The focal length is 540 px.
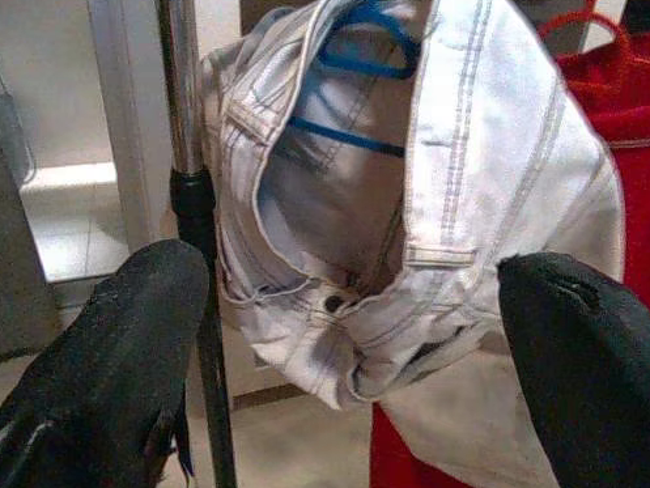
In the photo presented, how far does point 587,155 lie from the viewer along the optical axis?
11.86 inches

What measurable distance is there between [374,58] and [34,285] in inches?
37.10

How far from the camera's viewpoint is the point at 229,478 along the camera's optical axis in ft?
1.696

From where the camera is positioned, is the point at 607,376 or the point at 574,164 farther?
the point at 574,164

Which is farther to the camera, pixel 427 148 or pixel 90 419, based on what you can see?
pixel 427 148

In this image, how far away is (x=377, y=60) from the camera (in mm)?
334

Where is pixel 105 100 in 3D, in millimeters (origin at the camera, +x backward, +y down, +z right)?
(-1040, -287, -440)

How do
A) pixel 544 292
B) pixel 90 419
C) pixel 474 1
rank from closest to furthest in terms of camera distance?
pixel 90 419 → pixel 544 292 → pixel 474 1

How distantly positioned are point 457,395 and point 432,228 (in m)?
0.234

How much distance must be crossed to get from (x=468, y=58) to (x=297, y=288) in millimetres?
193

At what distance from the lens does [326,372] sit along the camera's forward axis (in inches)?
15.99

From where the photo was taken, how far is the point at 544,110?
292 millimetres

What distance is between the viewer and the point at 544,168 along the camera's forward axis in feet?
0.979

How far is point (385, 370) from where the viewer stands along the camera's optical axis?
0.356 meters

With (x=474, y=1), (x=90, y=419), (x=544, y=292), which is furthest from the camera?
(x=474, y=1)

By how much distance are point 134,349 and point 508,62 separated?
0.900 feet

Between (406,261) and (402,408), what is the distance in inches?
9.92

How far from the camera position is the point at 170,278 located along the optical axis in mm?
85

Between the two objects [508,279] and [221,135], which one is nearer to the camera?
[508,279]

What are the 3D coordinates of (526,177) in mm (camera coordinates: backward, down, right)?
(-297, -37, 111)

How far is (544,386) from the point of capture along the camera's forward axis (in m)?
0.086

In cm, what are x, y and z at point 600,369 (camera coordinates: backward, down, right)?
(-7.1, 1.7, 3.6)

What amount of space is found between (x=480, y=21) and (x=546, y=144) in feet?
0.248
